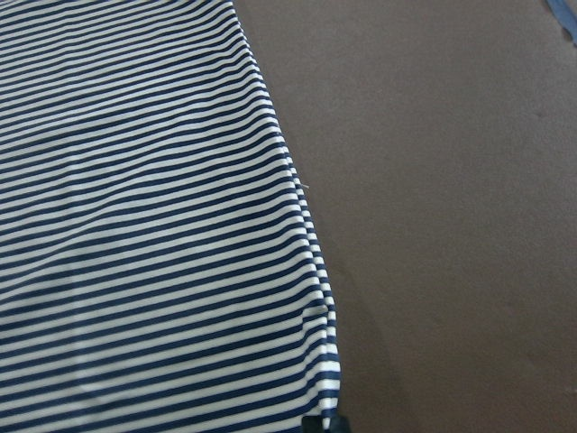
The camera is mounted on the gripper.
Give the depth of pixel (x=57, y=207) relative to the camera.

216 millimetres.

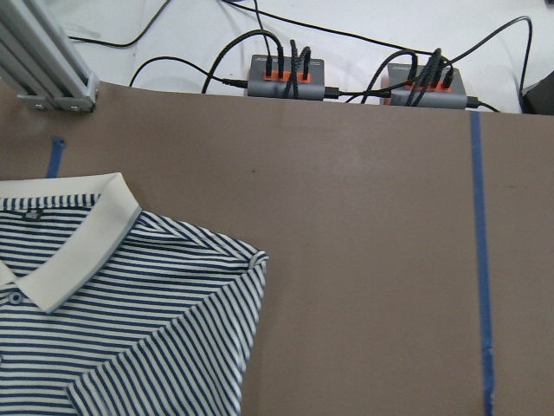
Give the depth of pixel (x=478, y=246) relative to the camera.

367 millimetres.

